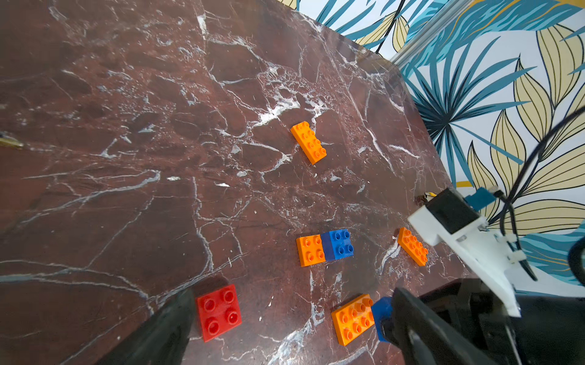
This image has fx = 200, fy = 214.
How far away does point (93,326) sit from the point where this was shot? Answer: Around 0.148 m
Please give distance of point (342,118) from point (352,53). Answer: Around 0.264 m
distance from point (485,155) to point (85,252)? Answer: Around 0.804 m
What distance is there between point (301,21) and point (58,212)? Answer: Around 0.532 m
Between point (485,155) and point (342,118), what's closest to the camera? Answer: Point (342,118)
Find the distance between point (301,21) and the camera. Answer: Around 0.477 m
Pick the nearer of point (58,212) and point (352,53). Answer: Point (58,212)
Please verify whether the lens is less than 0.3 m from point (85,252). True or false? Answer: True
